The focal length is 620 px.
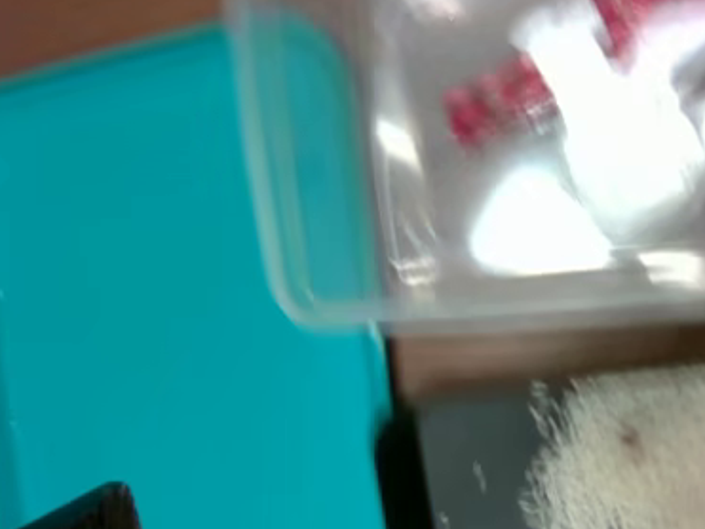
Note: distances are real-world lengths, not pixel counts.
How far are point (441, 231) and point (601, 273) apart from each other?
8.2 cm

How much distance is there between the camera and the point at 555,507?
29.4 cm

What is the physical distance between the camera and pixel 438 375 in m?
0.323

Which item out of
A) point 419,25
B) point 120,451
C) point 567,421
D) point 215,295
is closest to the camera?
point 567,421

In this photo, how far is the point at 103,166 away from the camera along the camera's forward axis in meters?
0.408

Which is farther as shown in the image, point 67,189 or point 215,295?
point 67,189

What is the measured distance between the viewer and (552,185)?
29.2 cm

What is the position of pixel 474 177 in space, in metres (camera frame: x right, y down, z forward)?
(0.062, -0.043, 0.308)

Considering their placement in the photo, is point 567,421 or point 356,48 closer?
point 567,421

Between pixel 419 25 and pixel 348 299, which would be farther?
pixel 419 25

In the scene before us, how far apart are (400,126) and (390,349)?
118mm

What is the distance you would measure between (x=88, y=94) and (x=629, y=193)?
332mm

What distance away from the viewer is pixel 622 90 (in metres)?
0.240

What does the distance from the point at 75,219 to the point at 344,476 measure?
0.780 feet

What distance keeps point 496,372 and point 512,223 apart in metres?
0.076

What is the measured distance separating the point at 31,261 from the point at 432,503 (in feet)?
1.007

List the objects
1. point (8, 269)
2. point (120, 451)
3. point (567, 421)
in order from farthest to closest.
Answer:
point (8, 269) → point (120, 451) → point (567, 421)

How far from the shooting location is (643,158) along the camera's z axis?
228mm

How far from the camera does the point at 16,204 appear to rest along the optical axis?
0.440m

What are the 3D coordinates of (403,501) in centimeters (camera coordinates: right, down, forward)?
(2.7, 12.3, 31.5)

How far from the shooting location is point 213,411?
1.252ft

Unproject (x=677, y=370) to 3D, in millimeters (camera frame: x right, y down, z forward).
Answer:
(151, 49, 268)

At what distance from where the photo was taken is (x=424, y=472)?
1.060 feet
